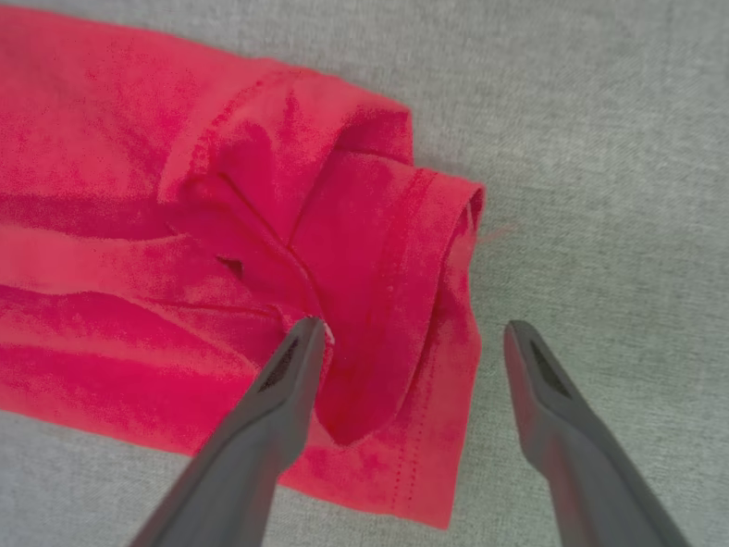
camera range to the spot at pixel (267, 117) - 114 millimetres.
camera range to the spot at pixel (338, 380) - 129 millimetres.
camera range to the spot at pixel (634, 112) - 127 millimetres.
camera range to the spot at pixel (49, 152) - 135 millimetres.
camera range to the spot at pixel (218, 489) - 68 millimetres.
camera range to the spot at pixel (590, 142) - 130 millimetres.
